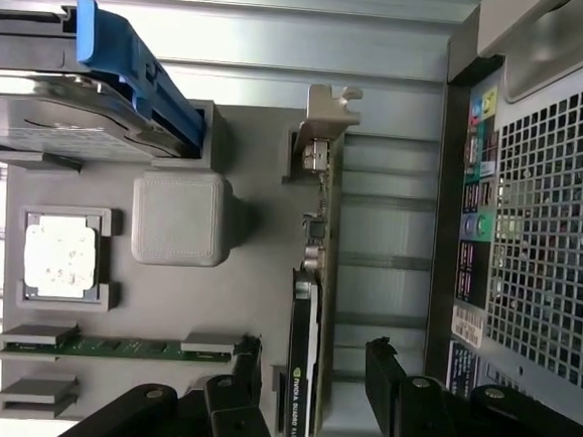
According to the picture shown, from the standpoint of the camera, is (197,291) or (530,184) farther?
(197,291)

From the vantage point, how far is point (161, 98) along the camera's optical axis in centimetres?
15.2

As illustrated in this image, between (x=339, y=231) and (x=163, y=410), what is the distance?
0.19 m

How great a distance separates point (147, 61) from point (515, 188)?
0.17 m

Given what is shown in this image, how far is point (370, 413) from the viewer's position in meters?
0.27

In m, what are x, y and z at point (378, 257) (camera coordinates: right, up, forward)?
(0.058, -0.026, 0.266)

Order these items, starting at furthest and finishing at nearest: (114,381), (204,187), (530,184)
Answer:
(114,381)
(530,184)
(204,187)

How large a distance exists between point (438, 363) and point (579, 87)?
0.572ft

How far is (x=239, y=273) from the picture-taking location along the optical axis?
0.26 m

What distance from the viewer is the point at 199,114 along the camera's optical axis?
8.81 inches

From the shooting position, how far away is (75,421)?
263 mm

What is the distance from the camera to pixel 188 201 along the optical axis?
0.12 meters

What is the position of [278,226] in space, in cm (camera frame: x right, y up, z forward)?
(-0.8, -0.5, 26.0)

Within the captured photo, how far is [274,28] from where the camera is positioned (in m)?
0.27

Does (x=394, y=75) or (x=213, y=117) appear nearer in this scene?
(x=213, y=117)

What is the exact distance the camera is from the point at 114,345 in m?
0.24

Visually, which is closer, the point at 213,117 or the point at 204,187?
the point at 204,187

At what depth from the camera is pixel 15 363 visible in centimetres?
25.7

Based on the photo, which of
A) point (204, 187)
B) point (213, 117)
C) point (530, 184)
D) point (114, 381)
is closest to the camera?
point (204, 187)

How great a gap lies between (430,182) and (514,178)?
7.3cm

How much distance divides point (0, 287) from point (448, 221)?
30.0 centimetres

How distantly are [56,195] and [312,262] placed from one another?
0.18m

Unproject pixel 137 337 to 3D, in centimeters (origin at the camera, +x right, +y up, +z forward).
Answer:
(-10.2, -7.9, 25.8)
